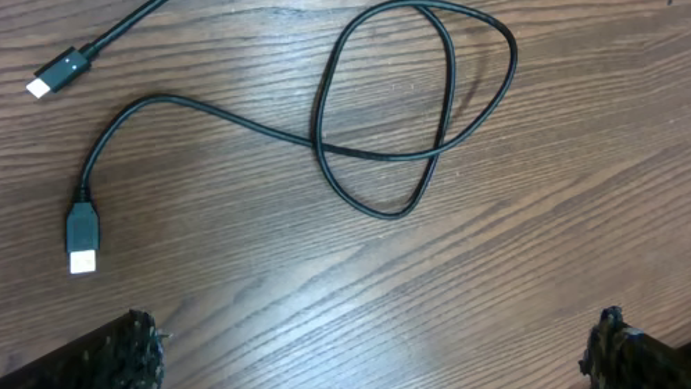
Question: Project the fingertip-to-plug @ column 82, row 220 vector onto the approach axis: how long is it? Use a full sentence.
Answer: Along where the gripper points, the separation between its tips and the plug @ column 82, row 220 is 13.5 cm.

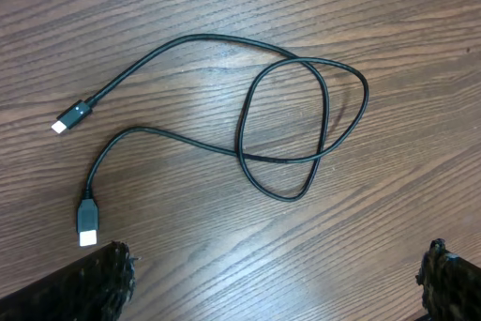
Question: Project the fingertip-to-plug @ column 88, row 208 vector onto the approach axis: how long is it? Use a full sentence.
Answer: Along where the gripper points, the separation between its tips and the plug @ column 88, row 208 is 13.2 cm.

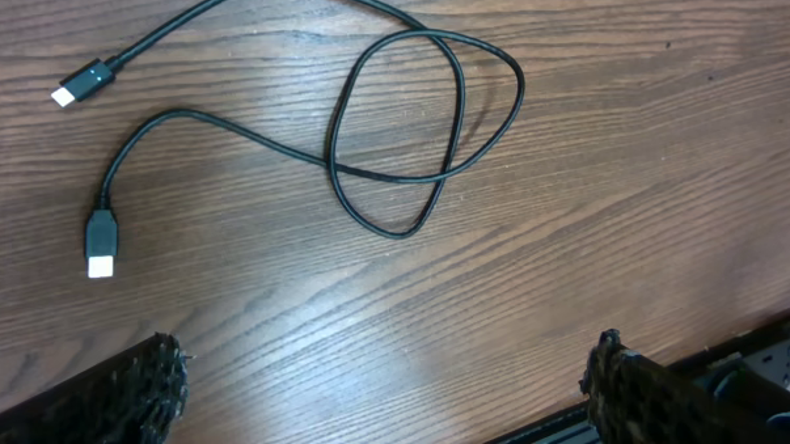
Question: Project the fingertip-to-USB plug @ column 102, row 227 vector onto the approach axis: how long is it? Use a full sentence.
Answer: Along where the gripper points, the separation between its tips and the USB plug @ column 102, row 227 is 13.7 cm.

